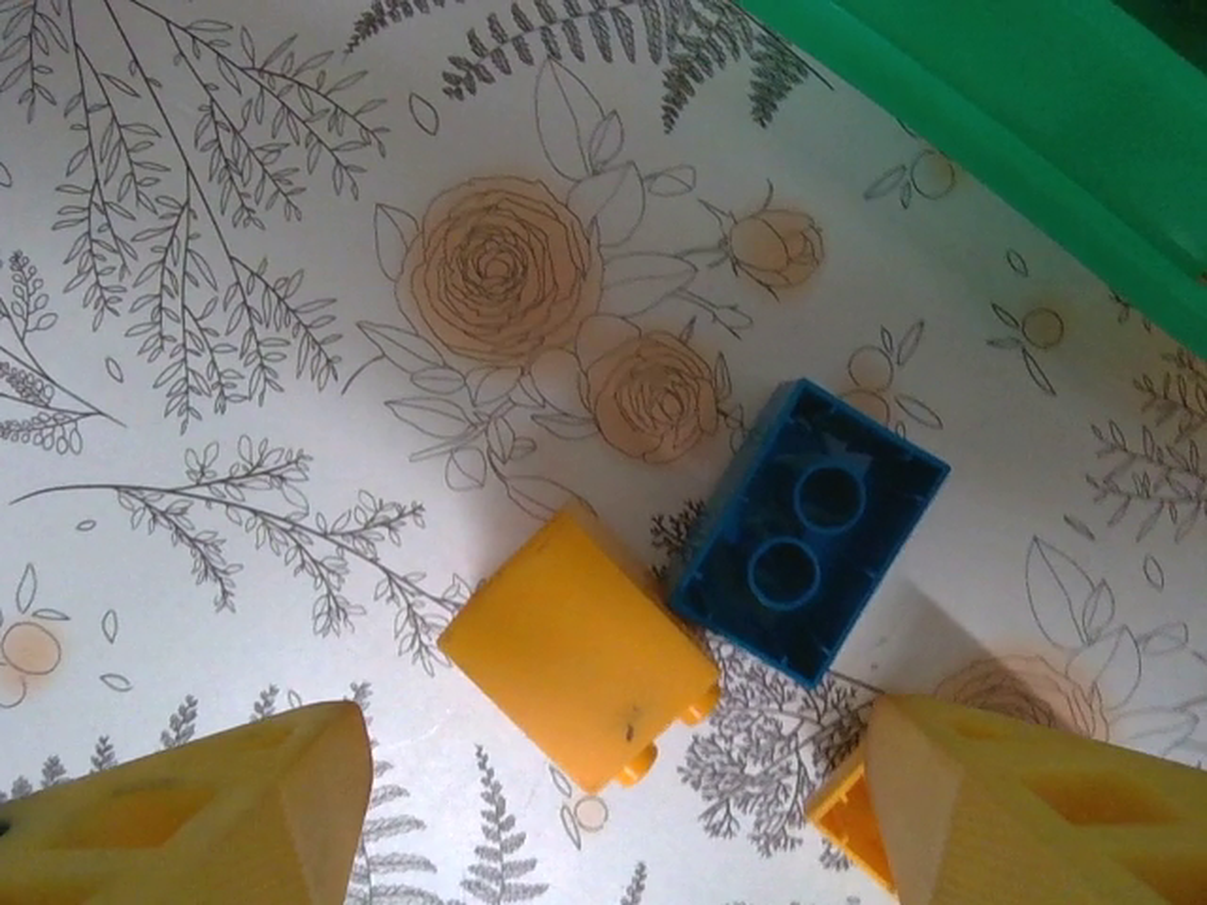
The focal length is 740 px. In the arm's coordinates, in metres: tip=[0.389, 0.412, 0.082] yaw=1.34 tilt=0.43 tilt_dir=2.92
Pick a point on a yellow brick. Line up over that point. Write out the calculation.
Yellow brick: at (576, 651)
Spot straight below the gripper: (616, 661)
Error right in the image ≈ -0.007 m
Error up in the image ≈ 0.002 m
Image right, in the arm's axes = (cos(yaw), sin(yaw)) = (cos(1.34), sin(1.34)) = (0.229, 0.973)
Image up, in the arm's axes = (-sin(yaw), cos(yaw)) = (-0.973, 0.229)
Move = error right · image right + error up · image up = -0.007 · (0.229, 0.973) + 0.002 · (-0.973, 0.229) = (-0.004, -0.006) m
Goal = tip + move = (0.389, 0.412) + (-0.004, -0.006) = (0.385, 0.406) m
Length of the move = √((-0.004)² + (-0.006)²) = 0.007 m
Lined up already (within 0.02 m)? 0.007 < 0.02, so yes
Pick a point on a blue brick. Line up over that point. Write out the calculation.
Blue brick: at (811, 530)
Spot straight below the gripper: (616, 661)
Error right in the image ≈ 0.036 m
Error up in the image ≈ 0.021 m
Image right, in the arm's axes = (cos(yaw), sin(yaw)) = (cos(1.34), sin(1.34)) = (0.229, 0.973)
Image up, in the arm's axes = (-sin(yaw), cos(yaw)) = (-0.973, 0.229)
Move = error right · image right + error up · image up = 0.036 · (0.229, 0.973) + 0.021 · (-0.973, 0.229) = (-0.012, 0.040) m
Goal = tip + move = (0.389, 0.412) + (-0.012, 0.040) = (0.377, 0.452) m
Length of the move = √((-0.012)² + 0.040²) = 0.042 m
Lined up already (within 0.02 m)? 0.042 ≥ 0.02, so no
